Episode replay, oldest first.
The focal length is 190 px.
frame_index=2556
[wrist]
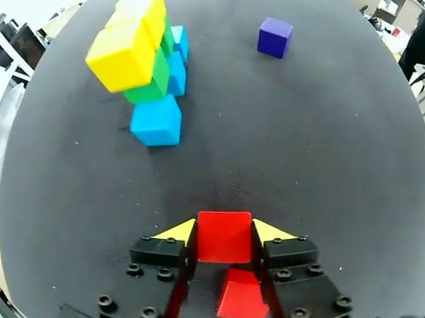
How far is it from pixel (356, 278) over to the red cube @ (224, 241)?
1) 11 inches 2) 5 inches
2)

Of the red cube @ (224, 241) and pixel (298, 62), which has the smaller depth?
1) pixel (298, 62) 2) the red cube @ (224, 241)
2)

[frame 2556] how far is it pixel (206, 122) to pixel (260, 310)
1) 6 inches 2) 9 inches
1)

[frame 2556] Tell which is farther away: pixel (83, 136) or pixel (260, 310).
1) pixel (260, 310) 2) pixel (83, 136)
2)

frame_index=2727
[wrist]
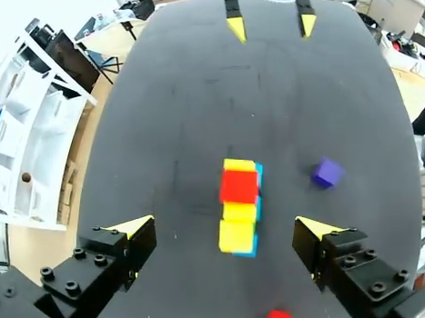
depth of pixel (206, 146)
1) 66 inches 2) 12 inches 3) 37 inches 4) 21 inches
2)

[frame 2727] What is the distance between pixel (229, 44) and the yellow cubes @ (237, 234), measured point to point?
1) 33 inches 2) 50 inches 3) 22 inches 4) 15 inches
4)

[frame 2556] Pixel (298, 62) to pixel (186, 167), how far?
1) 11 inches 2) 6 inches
2)

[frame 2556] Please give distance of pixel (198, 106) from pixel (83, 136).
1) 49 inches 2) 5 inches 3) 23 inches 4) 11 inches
2)

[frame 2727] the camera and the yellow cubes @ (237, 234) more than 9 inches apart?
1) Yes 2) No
2)

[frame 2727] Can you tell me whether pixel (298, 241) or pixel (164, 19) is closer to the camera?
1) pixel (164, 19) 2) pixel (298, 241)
2)

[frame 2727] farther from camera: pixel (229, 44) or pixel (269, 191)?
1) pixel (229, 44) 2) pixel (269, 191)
1)

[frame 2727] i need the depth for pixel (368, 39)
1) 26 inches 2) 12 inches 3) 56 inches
2)

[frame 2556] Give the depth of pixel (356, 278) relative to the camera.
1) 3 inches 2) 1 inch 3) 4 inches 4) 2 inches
3)

